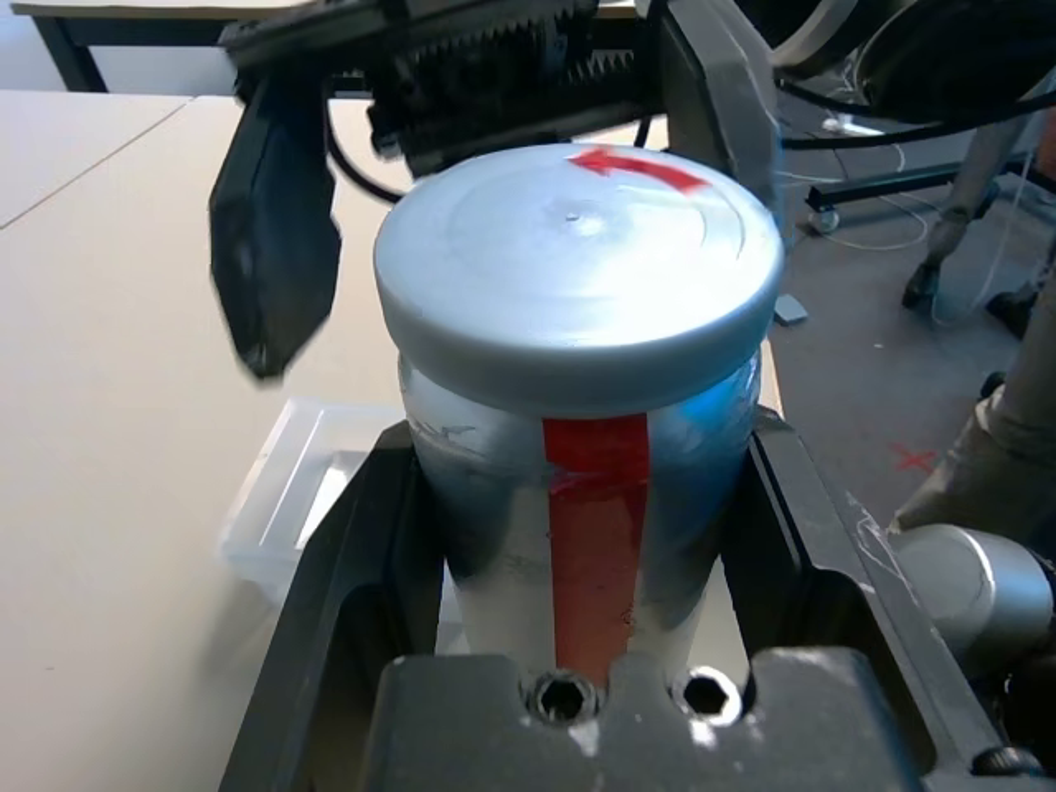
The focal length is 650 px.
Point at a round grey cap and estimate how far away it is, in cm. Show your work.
Pixel: (563, 281)
Endpoints: (377, 280), (777, 280)
Apparent size = 777 - 377 = 400 px
Physical size ~ 4.9 cm
Depth = focal length * physical size / apparent size = 650 * 4.9 / 400 = 8.0 cm
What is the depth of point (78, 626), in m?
0.27
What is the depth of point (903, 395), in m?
1.36
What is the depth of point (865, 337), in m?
1.50
